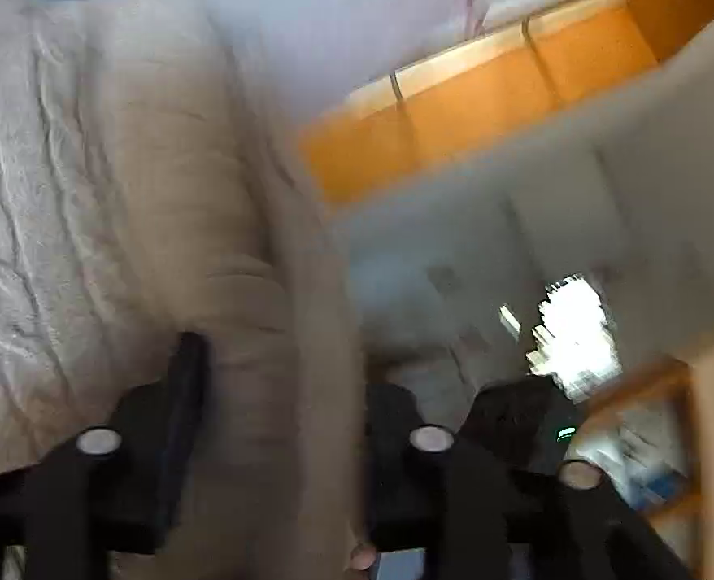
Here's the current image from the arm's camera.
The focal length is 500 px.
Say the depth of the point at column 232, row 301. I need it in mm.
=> 125 mm
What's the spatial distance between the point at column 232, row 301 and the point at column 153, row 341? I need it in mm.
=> 27 mm
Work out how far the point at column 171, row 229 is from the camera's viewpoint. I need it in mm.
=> 131 mm
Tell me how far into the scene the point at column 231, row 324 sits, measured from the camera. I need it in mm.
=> 122 mm
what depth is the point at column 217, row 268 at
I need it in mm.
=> 129 mm
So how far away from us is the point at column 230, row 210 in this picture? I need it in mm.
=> 136 mm
